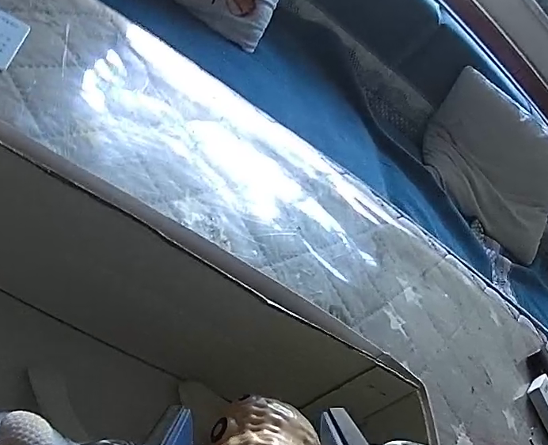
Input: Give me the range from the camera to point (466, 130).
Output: approximately 6.0ft
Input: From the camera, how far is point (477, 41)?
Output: approximately 6.3ft
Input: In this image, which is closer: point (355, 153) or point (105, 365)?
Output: point (105, 365)
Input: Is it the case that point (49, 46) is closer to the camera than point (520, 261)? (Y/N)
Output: Y
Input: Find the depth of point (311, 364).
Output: approximately 0.8ft
